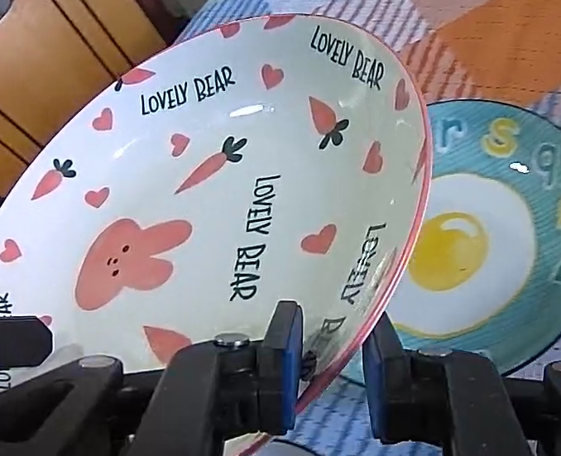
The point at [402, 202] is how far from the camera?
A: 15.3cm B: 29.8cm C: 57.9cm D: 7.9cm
A
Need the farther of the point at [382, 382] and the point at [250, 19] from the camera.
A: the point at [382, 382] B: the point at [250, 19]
B
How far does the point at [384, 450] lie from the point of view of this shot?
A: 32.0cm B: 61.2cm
A
